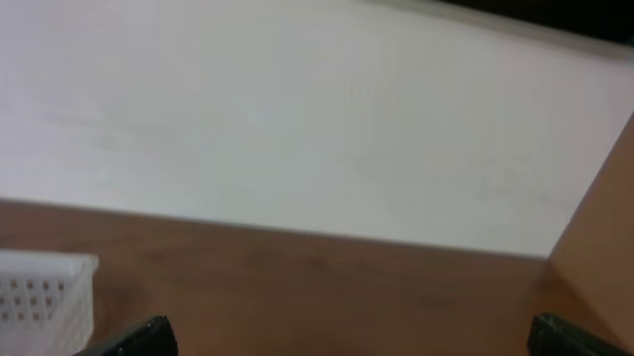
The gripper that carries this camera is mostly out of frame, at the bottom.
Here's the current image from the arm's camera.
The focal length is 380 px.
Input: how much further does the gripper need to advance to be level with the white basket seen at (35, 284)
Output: 22cm
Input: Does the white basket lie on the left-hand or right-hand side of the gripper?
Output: left
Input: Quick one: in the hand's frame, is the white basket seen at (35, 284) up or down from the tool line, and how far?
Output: down: 15cm
